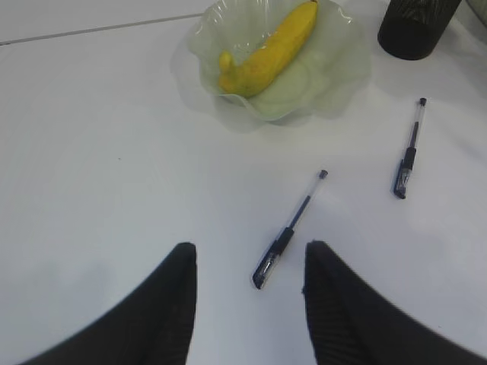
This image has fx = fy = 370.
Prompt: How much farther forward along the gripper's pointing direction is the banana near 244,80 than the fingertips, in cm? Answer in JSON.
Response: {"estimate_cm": 33.5}

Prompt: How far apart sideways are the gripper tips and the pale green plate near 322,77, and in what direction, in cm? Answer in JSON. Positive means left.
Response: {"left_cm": -9.7}

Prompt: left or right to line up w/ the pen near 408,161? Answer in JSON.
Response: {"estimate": "right"}

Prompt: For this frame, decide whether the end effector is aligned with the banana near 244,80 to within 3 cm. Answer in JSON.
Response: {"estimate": true}

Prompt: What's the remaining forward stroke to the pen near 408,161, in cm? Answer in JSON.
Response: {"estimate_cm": 30.0}

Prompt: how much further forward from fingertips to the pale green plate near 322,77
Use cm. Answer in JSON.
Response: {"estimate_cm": 40.1}

